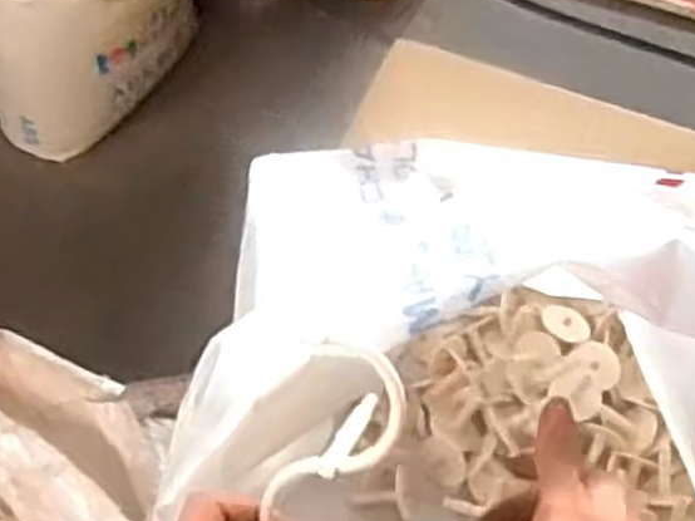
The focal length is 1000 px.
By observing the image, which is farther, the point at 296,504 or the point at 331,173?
the point at 331,173

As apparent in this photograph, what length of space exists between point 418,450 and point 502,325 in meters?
0.118

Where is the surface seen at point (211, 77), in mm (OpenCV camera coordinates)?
(-252, -339, 1860)

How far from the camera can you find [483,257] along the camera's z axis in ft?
1.530

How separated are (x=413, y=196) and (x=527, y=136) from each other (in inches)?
12.63

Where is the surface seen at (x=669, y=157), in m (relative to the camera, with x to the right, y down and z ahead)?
(0.331, -0.106, 1.024)

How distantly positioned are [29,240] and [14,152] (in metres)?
0.169

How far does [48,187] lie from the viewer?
1838 mm

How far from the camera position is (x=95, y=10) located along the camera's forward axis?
145.0cm

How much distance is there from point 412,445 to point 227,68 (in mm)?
1302

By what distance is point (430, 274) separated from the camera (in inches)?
18.75

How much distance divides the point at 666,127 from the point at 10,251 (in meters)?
1.257

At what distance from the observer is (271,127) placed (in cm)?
190.8

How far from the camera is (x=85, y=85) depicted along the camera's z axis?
1580mm

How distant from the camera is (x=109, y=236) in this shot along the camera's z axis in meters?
1.910

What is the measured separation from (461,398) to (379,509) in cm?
9.4

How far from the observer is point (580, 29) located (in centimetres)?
208.4

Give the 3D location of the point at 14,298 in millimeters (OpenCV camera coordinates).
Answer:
(-613, 69, 1857)

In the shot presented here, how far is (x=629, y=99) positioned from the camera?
7.073 ft
